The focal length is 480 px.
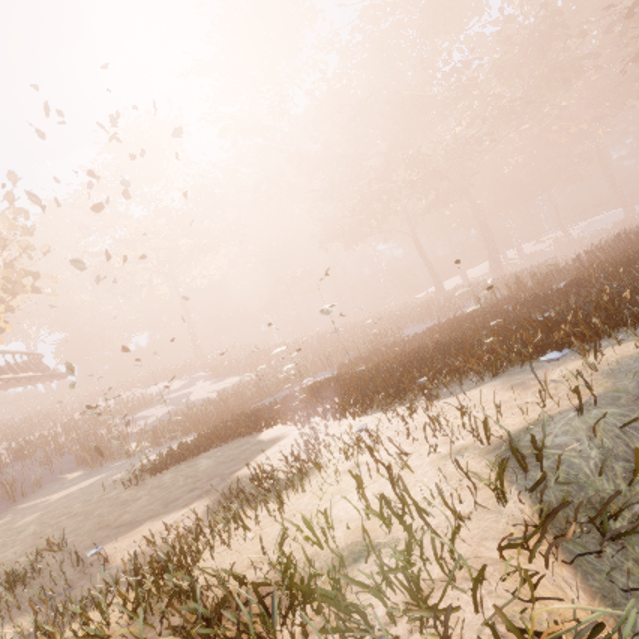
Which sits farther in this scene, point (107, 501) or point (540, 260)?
point (540, 260)

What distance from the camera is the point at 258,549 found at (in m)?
4.46

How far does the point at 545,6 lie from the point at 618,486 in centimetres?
5183

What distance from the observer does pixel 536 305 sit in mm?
13829

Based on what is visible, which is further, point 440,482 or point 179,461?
point 179,461

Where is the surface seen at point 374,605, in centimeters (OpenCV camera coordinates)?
(33, 181, 300)

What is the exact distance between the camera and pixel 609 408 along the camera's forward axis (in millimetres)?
4264

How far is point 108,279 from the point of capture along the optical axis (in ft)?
169

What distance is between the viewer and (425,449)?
5078 millimetres

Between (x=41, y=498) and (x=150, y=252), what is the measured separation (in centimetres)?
2981

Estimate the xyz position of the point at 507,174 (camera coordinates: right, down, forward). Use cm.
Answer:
(2694, -2088, 7410)

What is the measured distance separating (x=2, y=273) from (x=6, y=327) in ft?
20.5

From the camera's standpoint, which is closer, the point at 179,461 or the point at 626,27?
the point at 179,461

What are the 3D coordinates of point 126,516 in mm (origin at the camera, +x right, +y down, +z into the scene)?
(-3918, 3996, 9188)

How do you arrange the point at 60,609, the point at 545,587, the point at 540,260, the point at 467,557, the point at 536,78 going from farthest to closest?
the point at 540,260 > the point at 536,78 > the point at 60,609 > the point at 467,557 > the point at 545,587

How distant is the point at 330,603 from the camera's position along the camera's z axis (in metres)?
2.81

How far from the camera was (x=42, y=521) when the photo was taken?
11767 mm

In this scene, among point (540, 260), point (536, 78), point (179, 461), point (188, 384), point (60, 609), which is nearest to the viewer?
point (60, 609)

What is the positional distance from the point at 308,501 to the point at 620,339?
155 inches

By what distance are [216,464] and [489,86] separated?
53.5 meters

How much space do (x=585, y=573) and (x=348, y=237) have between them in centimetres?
4833

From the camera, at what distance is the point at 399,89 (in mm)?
46934

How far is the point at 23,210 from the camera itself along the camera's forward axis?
1903 centimetres
